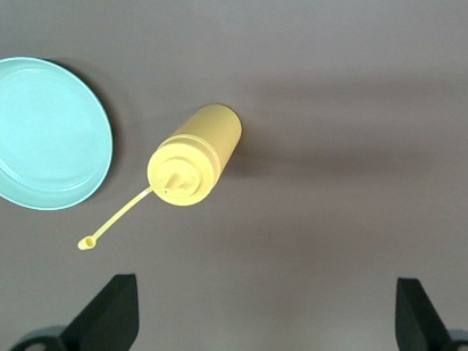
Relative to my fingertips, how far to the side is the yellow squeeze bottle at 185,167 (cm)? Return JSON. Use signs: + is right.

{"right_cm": -8.8}

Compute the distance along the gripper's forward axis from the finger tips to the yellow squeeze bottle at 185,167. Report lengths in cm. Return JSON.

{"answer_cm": 22.5}

